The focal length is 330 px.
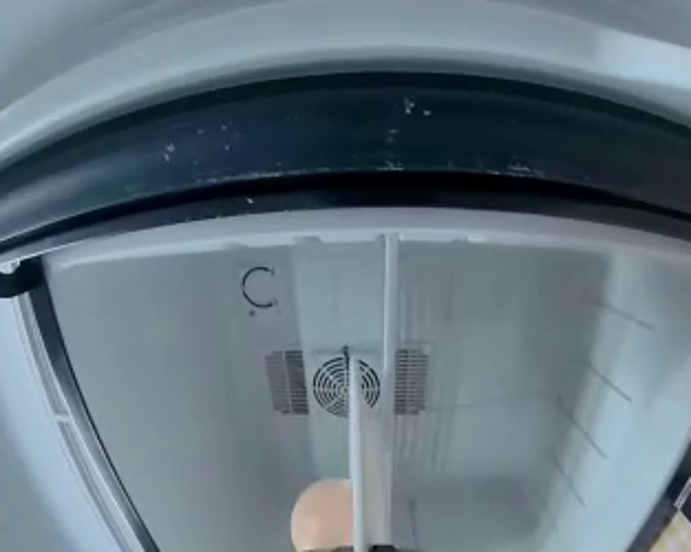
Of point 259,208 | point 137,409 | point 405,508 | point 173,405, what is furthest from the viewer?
point 405,508

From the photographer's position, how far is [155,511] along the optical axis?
210 mm

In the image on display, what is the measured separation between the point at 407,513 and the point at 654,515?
0.975ft

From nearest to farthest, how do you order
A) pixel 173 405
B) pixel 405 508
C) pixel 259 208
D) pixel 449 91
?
1. pixel 449 91
2. pixel 259 208
3. pixel 173 405
4. pixel 405 508

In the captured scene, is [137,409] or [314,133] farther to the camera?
[137,409]

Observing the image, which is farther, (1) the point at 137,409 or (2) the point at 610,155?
(1) the point at 137,409

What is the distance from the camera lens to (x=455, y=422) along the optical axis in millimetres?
373

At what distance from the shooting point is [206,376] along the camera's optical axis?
12.56 inches

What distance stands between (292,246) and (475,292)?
201 millimetres

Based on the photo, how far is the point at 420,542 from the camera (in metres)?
0.30

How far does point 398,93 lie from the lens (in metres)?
0.08

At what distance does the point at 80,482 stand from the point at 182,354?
1660 mm

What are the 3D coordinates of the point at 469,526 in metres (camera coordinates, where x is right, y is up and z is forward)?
(0.159, -0.307, 0.322)

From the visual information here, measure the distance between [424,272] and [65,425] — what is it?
1.62m

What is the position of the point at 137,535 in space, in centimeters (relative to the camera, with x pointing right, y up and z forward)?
(-18.8, -20.7, 20.3)

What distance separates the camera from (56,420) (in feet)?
3.64

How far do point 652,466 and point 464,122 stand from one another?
28.7 centimetres

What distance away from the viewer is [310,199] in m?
0.11

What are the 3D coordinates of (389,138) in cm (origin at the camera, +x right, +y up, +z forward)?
(1.1, 3.6, 8.9)

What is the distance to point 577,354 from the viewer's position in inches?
11.94

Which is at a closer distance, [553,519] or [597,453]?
[597,453]

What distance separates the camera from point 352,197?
10.6 cm

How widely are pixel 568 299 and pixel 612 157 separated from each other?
29.7cm
